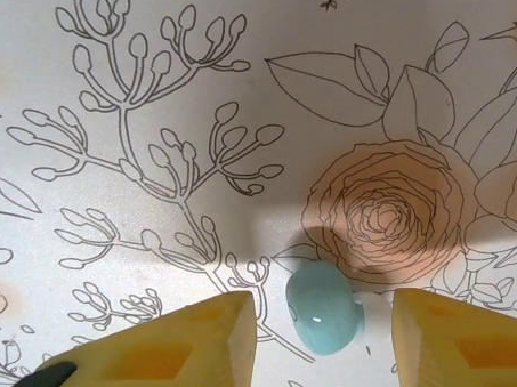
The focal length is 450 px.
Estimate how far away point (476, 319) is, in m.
0.074
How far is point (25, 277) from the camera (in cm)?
10.3
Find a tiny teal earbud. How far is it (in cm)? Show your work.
Position in the image: (328, 316)
Opposite edges: (300, 268), (345, 346)
Size in the image = sqrt((345 - 300)**2 + (346 - 268)**2) = 90 px
Real size ~ 2.1 cm
Depth = focal length * real size / size in the image = 450 * 2.1 / 90 = 10.5 cm
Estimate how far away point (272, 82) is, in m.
0.089
